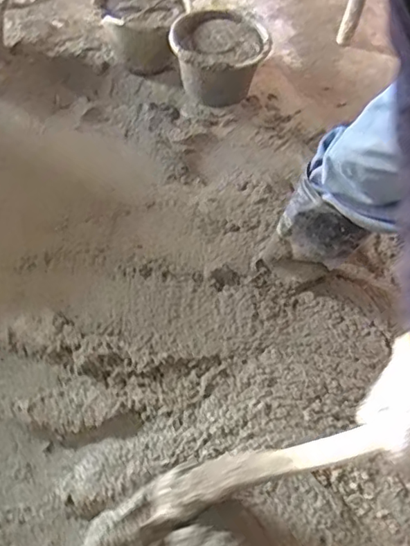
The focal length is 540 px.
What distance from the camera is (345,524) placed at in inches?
30.07

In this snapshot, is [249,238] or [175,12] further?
[175,12]

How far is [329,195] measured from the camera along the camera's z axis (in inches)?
31.58

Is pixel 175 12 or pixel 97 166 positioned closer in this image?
pixel 97 166

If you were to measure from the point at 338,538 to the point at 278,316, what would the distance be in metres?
0.369

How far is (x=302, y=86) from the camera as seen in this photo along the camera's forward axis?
1.520m

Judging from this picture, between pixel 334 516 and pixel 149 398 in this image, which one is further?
pixel 149 398

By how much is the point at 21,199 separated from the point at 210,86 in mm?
529

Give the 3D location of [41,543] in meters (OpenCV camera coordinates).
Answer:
(-0.258, 0.428, 0.828)

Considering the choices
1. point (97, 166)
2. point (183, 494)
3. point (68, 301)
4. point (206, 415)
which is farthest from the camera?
point (97, 166)

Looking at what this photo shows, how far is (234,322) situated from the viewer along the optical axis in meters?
0.957

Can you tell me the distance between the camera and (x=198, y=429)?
0.849 meters

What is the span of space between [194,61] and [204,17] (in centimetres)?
21.8

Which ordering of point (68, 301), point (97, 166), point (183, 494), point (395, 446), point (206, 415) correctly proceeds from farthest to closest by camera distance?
1. point (97, 166)
2. point (68, 301)
3. point (206, 415)
4. point (183, 494)
5. point (395, 446)

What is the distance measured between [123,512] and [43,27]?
55.99 inches

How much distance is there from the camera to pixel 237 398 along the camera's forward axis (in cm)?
86.6

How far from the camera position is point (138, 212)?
3.850 ft

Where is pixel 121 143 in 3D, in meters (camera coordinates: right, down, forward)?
(-0.206, -0.318, 1.338)

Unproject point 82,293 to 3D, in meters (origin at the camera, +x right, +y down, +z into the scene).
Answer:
(-0.232, 0.039, 1.014)

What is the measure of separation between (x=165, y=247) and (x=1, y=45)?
94.2 centimetres

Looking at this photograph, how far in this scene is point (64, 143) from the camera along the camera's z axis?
1350mm

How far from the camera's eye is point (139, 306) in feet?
3.195

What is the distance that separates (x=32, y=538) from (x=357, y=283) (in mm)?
735
